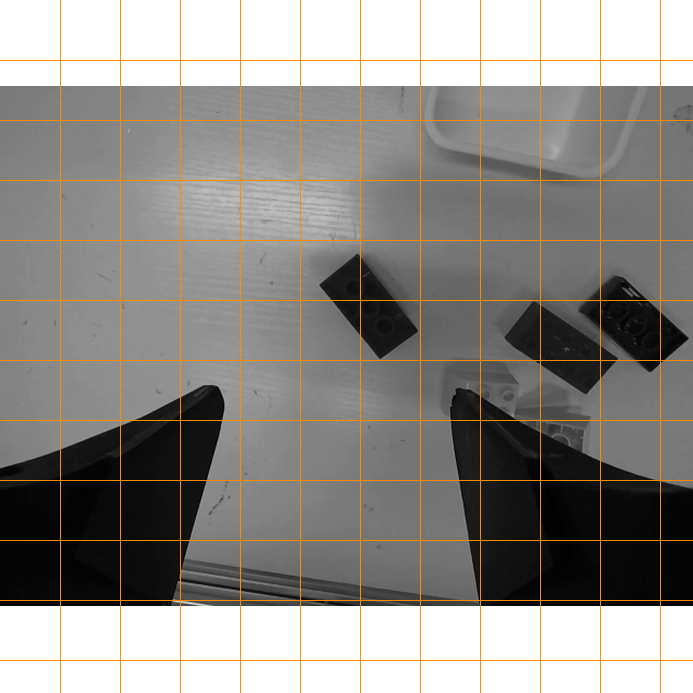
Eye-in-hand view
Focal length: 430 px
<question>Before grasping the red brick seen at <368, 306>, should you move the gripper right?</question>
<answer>yes</answer>
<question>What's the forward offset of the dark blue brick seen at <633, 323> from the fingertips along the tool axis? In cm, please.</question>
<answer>about 10.9 cm</answer>
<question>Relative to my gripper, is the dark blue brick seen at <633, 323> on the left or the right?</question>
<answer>right</answer>
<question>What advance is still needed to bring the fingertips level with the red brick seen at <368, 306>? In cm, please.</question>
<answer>about 11.3 cm</answer>
